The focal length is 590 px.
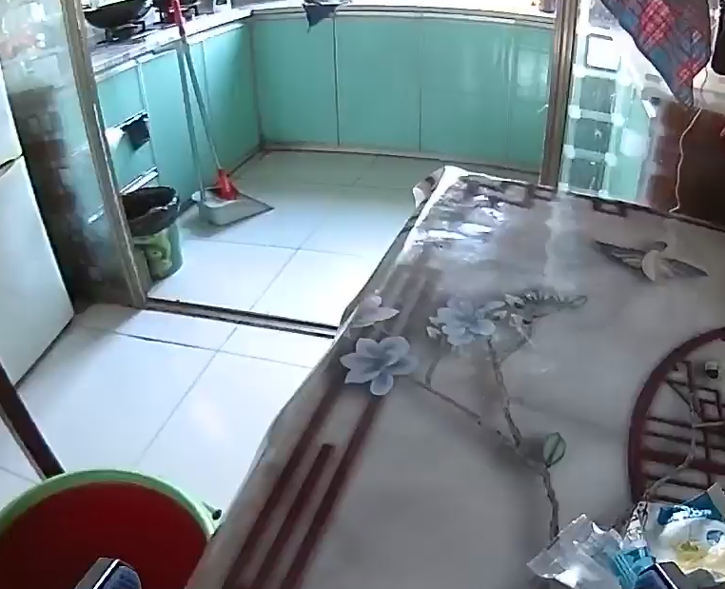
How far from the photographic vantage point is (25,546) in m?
0.431

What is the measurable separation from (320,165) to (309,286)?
1.080 meters

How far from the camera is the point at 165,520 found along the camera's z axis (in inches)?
18.53

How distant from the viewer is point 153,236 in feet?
6.257

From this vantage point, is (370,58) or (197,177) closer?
(197,177)

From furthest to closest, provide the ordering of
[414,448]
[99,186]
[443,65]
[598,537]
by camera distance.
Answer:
[443,65]
[99,186]
[414,448]
[598,537]

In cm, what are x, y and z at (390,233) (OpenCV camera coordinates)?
(10.3, -22.8, 217.1)

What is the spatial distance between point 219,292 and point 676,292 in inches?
62.67

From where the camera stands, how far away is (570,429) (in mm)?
388

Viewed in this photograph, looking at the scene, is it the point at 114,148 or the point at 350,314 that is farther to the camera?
the point at 114,148

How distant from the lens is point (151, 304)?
6.170ft

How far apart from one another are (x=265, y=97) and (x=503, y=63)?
3.863ft

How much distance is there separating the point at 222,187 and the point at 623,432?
221.5cm

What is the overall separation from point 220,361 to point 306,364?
25.5cm

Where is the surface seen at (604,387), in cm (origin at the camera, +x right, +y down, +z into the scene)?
(18.8, 6.8, 42.2)

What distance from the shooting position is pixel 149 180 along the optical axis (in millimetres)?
2151

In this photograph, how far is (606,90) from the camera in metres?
1.094

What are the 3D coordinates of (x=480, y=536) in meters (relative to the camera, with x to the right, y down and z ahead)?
(0.071, 0.142, 0.321)

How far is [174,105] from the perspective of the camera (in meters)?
2.162

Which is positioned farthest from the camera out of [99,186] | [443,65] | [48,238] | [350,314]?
[443,65]

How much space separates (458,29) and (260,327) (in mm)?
1603

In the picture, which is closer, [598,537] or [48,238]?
[598,537]

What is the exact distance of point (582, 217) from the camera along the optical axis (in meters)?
0.661
